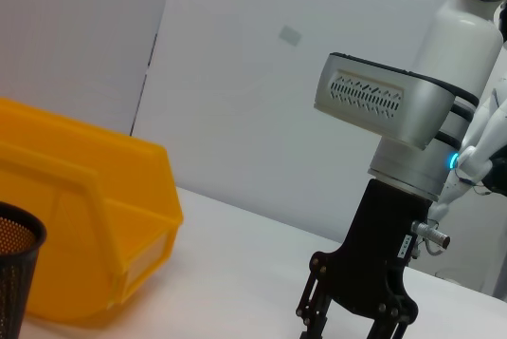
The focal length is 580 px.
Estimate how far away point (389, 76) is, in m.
0.425
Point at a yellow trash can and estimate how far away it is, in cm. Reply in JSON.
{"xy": [105, 207], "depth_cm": 41.3}
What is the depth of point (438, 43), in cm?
48.1
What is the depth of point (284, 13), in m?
0.842
